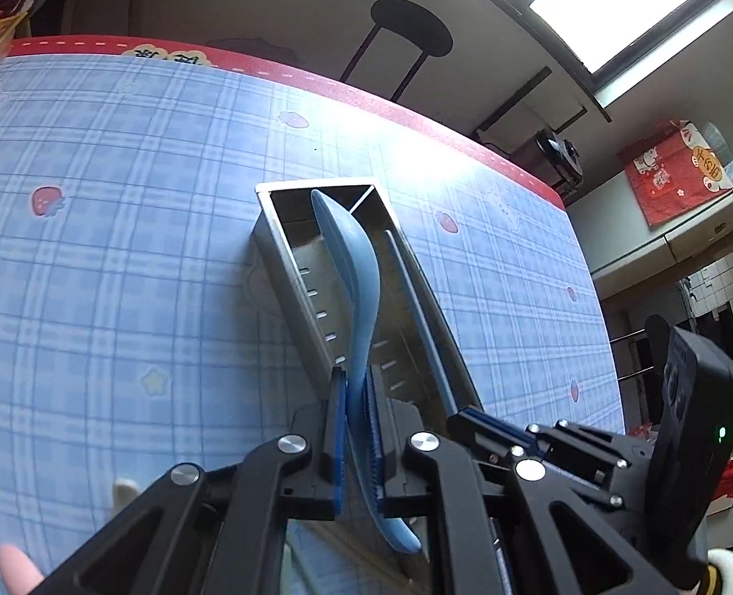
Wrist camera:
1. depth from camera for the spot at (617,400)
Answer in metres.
0.447 m
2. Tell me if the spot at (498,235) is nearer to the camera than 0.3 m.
no
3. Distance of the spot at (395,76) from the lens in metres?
1.006 m
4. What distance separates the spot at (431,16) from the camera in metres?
0.665 m
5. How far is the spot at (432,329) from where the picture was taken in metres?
0.228 m
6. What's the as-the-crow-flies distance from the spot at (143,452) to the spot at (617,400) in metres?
0.634 m
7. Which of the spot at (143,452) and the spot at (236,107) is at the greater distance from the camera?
the spot at (236,107)
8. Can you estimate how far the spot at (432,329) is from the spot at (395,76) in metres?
1.111 m
